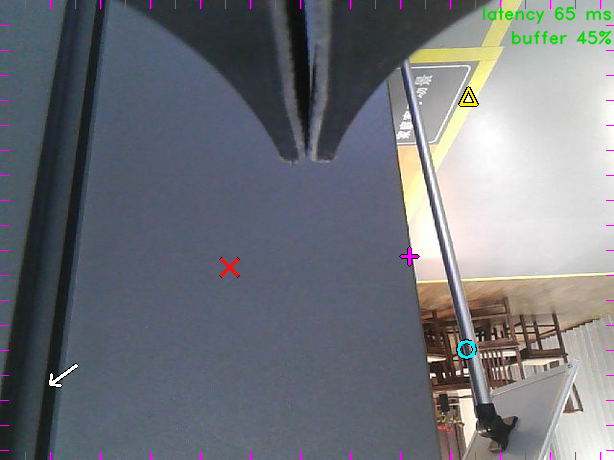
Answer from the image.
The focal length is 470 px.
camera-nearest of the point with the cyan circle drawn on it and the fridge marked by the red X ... The fridge marked by the red X
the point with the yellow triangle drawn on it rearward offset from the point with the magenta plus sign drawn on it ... 1.031 m
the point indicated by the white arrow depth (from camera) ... 0.485 m
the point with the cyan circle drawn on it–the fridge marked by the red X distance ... 0.499 m
